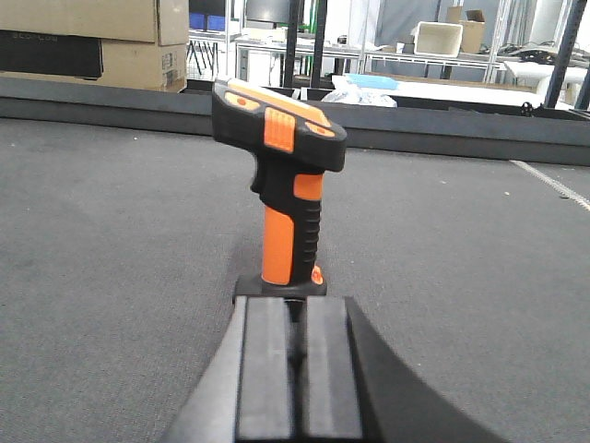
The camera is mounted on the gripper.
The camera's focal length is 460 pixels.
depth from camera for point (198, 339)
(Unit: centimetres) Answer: 35.4
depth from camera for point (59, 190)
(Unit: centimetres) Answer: 60.4
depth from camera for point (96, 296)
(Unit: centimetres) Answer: 39.5
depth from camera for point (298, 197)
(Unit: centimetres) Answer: 35.1
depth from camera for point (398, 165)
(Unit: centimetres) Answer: 83.6
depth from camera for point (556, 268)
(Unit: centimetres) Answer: 51.4
